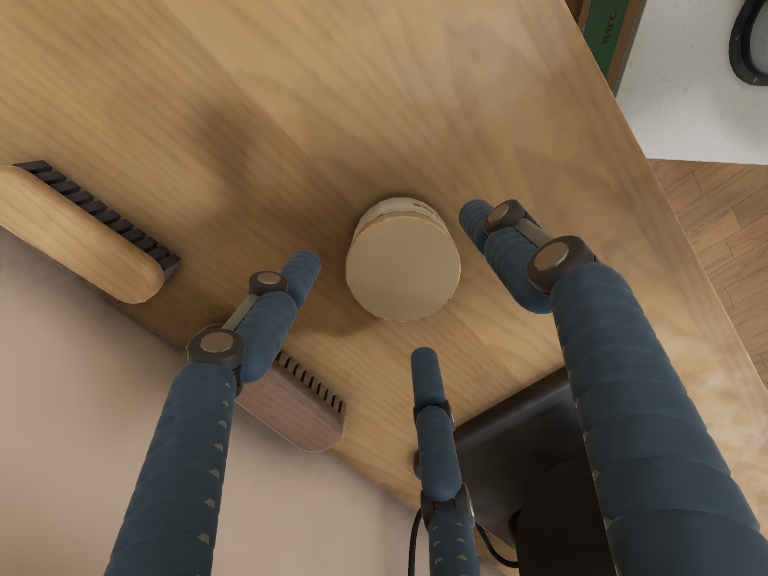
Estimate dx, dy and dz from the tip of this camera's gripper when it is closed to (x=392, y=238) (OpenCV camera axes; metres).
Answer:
(-0.004, -0.030, 0.022)

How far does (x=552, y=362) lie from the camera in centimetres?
29.5

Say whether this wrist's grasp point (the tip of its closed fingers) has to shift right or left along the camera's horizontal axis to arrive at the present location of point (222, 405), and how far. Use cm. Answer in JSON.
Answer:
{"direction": "left", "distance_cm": 4.8}

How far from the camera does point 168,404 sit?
0.261ft

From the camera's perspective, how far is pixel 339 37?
0.19m

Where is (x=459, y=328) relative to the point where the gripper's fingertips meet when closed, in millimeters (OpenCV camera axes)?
(54, 31, 113)

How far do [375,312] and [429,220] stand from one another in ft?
0.22

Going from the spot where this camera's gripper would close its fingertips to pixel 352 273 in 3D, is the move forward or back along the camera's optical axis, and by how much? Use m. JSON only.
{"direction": "forward", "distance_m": 0.033}

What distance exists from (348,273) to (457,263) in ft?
0.21

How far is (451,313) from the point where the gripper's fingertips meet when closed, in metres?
0.12

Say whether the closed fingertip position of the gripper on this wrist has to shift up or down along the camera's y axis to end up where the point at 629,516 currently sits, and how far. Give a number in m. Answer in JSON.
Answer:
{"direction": "down", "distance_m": 0.025}

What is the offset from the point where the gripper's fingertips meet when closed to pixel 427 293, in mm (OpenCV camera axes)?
(18, 1, 38)

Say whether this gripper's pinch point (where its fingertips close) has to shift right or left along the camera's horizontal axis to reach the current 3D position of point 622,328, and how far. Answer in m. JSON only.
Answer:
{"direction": "right", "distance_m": 0.033}

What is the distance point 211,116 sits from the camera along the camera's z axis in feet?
0.69

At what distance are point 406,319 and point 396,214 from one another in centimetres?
6.7

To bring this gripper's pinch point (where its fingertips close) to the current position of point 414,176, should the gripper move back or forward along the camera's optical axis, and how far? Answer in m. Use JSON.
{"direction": "forward", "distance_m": 0.058}

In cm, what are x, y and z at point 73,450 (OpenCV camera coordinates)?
(-18.6, 9.7, 20.1)

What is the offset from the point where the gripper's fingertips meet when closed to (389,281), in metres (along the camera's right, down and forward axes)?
(-0.005, -0.006, 0.035)

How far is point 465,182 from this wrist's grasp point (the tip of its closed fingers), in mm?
105

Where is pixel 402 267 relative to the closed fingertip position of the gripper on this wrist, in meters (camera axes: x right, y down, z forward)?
(0.002, -0.015, 0.030)
